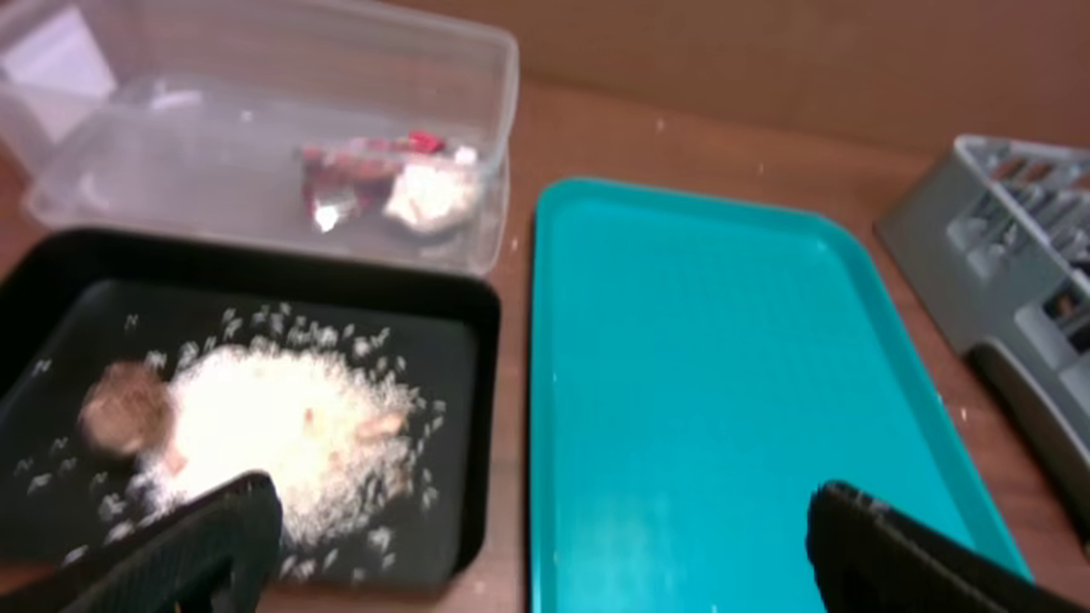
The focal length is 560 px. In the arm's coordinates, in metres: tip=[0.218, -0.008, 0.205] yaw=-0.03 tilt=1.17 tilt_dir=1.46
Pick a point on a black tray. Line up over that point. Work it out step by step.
Black tray: pixel (96, 278)
Where the gripper would land: below the image
Gap right in the image: about -0.246 m
Gap up in the image: about 0.198 m
Image right, in the arm's axes = (cos(yaw), sin(yaw)) = (cos(-0.03), sin(-0.03)) = (1.000, -0.030)
Image up, in the arm's axes = (-sin(yaw), cos(yaw)) = (0.030, 1.000)
Move = gap right * image right + gap up * image up = -0.246 * (1.000, -0.030) + 0.198 * (0.030, 1.000) = (-0.240, 0.205) m
New position = tip + move = (0.218, -0.008) + (-0.240, 0.205) = (-0.022, 0.197) m
Length of the move = sqrt((-0.240)^2 + 0.205^2) = 0.316 m
Lined up to begin with (within 0.02 m)? 0.316 >= 0.02, so no
